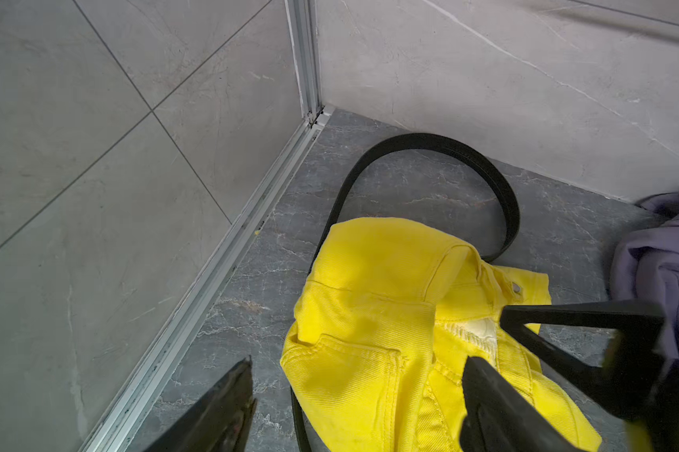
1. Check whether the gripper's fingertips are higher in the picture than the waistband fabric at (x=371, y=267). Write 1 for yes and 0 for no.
0.
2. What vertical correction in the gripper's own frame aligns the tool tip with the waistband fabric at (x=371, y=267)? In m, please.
0.072 metres down.
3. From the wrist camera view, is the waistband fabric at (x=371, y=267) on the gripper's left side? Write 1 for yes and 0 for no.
0
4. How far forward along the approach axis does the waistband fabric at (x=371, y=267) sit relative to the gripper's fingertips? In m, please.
0.167 metres.
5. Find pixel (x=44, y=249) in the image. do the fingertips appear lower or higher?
Lower.
